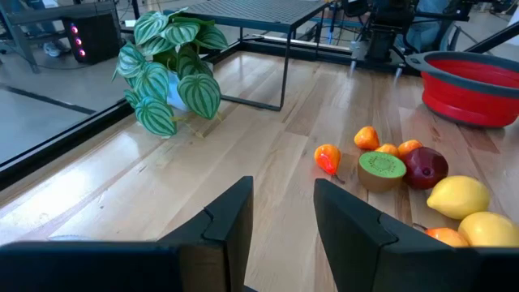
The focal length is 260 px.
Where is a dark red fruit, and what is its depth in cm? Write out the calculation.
Position in the image: (424, 161)
Edges: (424, 147), (426, 188)
Size in the image = sqrt((426 - 424)^2 + (188 - 147)^2) = 41 px
Real size: about 4.7 cm
Depth = focal length * real size / size in the image = 260 * 4.7 / 41 = 29.8 cm
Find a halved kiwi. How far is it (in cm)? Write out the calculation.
Position in the image: (381, 167)
Edges: (358, 171), (405, 171)
Size in the image = 405 - 358 = 47 px
Real size: about 4.9 cm
Depth = focal length * real size / size in the image = 260 * 4.9 / 47 = 27.1 cm
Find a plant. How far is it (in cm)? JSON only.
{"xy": [172, 36], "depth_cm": 35.5}
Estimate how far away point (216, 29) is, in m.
0.381
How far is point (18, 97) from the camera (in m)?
2.302
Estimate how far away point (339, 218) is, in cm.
8.0
